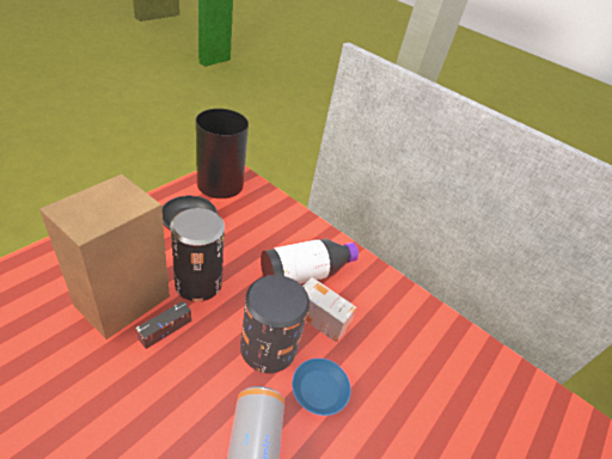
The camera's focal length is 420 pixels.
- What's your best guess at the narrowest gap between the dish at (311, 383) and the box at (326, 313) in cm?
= 3.5
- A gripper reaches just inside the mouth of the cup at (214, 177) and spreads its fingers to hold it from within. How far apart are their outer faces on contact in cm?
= 8.3
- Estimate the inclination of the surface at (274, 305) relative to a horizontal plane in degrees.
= 0
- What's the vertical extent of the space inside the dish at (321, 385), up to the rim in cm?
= 1.0
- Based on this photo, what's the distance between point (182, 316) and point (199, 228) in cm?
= 11.6
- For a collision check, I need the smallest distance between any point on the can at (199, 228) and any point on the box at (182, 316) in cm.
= 1.7
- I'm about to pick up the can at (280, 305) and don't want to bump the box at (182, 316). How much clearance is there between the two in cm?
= 7.2
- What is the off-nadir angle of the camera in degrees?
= 47
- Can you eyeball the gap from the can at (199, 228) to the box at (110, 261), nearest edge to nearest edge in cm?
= 1.1
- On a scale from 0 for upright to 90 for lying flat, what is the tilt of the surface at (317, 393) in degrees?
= 90
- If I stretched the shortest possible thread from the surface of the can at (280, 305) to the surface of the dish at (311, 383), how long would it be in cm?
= 1.0
